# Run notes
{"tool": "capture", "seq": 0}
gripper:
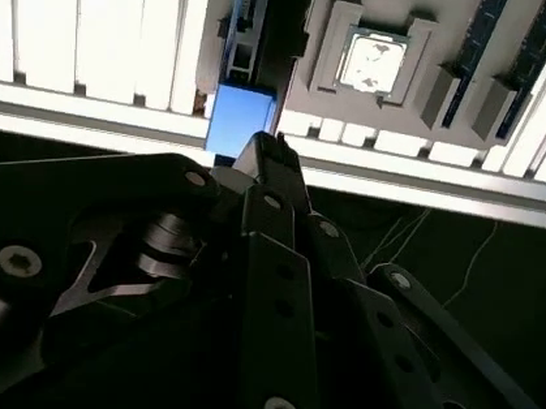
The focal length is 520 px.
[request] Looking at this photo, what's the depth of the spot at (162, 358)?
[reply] Estimated at 7.4 cm.
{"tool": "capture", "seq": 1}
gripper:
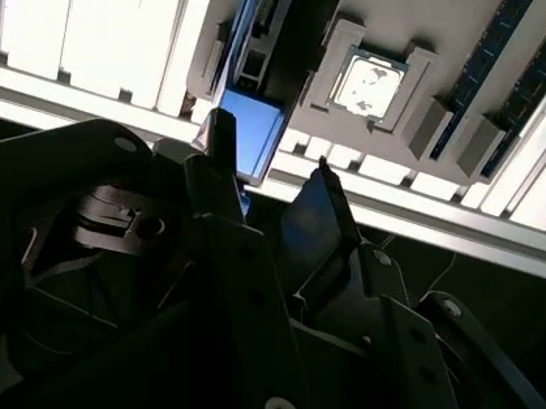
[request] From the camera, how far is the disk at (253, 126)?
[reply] Around 16.9 cm.
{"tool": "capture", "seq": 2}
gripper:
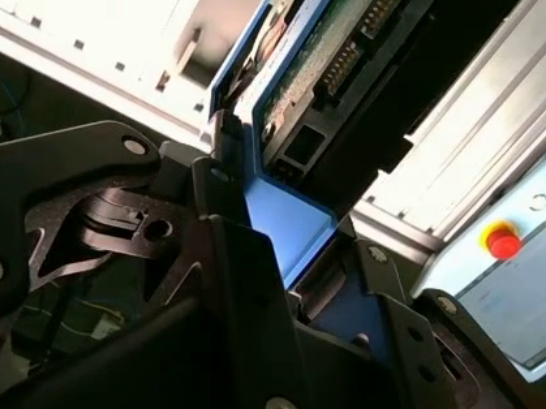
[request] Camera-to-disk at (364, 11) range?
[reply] The depth is 12.1 cm.
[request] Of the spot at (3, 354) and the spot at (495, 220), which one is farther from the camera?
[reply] I think the spot at (495, 220).
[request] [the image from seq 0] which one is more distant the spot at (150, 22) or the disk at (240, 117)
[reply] The spot at (150, 22), it's more distant.
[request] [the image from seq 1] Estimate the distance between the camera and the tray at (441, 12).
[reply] Maybe 30.2 cm.
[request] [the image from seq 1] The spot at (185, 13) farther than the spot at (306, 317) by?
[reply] 17.7 cm more distance.
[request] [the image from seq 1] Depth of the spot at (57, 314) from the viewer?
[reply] It's 142.3 cm away.
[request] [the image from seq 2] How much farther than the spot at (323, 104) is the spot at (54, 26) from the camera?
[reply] Just about 29.8 cm.
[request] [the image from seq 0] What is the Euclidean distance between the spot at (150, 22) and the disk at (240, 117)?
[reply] About 16.9 cm.
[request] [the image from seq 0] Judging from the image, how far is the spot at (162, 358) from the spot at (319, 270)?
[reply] Straight line: 4.8 cm.
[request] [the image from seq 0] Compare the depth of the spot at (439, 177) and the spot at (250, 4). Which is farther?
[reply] The spot at (439, 177) is further.
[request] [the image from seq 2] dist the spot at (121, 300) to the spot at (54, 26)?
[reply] Straight line: 130.6 cm.
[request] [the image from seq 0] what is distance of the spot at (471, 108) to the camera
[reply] I'd say 34.3 cm.
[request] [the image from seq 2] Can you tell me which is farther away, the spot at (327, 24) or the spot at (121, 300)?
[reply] The spot at (121, 300) sits farther back.
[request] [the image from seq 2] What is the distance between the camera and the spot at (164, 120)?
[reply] Estimated at 47.8 cm.
